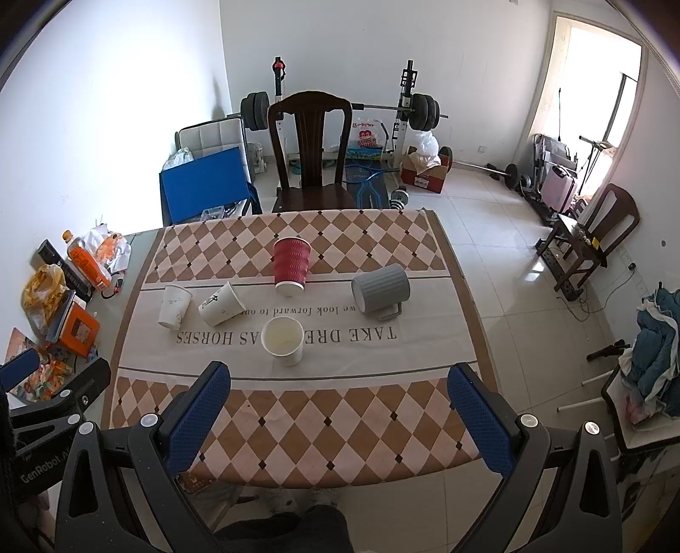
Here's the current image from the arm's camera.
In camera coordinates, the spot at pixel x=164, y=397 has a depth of 43.5 cm.
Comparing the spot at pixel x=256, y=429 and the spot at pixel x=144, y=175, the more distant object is the spot at pixel x=144, y=175.
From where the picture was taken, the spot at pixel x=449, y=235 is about 176.5 cm away.
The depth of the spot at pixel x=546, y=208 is 201.8 cm.
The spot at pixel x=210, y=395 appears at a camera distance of 9.3 cm.
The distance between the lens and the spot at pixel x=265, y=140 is 213.6 cm.
